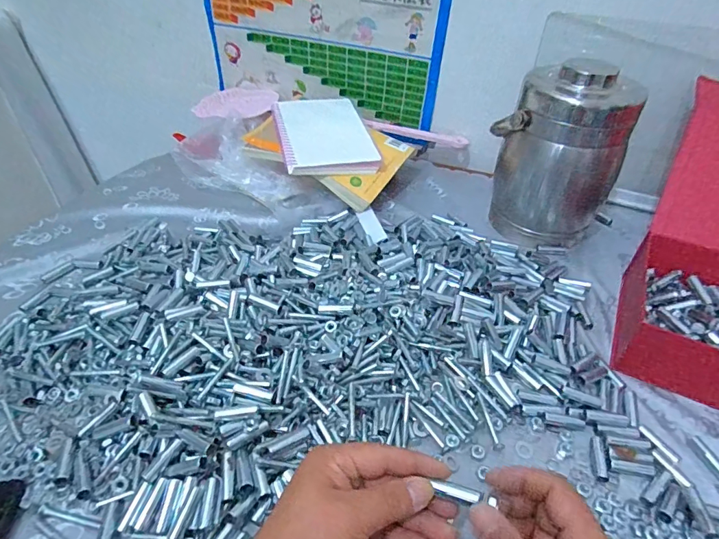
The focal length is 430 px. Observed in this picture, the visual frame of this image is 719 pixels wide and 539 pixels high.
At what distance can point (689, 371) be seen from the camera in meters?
0.456

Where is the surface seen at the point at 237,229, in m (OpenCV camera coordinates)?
(-0.185, -0.061, 0.649)

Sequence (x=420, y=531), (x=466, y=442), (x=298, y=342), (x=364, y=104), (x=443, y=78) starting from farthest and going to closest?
(x=364, y=104) → (x=443, y=78) → (x=298, y=342) → (x=466, y=442) → (x=420, y=531)

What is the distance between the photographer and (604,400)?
1.416 feet

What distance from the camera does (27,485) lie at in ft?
1.202

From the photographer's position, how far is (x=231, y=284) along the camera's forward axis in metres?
0.515

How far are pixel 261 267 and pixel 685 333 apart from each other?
488 mm

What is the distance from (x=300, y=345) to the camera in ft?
1.470

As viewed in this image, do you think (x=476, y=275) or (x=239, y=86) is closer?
(x=476, y=275)

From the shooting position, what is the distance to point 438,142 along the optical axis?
0.819m

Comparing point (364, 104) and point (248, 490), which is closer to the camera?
point (248, 490)

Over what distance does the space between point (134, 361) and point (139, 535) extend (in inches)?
6.61

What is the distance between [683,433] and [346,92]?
0.739 metres

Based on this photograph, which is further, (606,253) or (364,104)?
(364,104)

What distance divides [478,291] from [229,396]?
30.4cm

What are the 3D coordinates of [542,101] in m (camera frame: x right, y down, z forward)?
(0.235, -0.216, 0.550)

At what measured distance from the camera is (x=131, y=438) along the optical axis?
1.263 feet

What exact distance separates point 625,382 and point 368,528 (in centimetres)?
34.0

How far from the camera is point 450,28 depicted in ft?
2.297

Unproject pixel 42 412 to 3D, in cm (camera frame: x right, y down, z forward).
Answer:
(-30.9, 14.0, 41.9)

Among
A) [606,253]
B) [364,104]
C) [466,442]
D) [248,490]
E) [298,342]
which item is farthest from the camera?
[364,104]

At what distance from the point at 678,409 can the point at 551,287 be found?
0.186 meters

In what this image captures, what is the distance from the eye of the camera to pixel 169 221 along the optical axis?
0.667 metres
